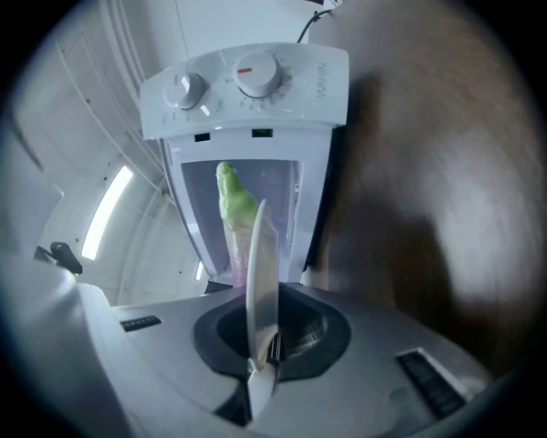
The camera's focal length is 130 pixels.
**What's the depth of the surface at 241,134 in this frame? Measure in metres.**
Roughly 0.134 metres.

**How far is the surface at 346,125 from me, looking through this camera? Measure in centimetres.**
Roughly 11.6 centimetres.

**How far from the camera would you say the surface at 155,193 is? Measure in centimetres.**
Roughly 206.3 centimetres.

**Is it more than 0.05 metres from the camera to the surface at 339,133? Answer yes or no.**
Yes.

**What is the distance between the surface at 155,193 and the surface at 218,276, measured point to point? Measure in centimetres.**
Roughly 294.7 centimetres.

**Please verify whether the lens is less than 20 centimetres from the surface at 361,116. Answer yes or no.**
Yes.

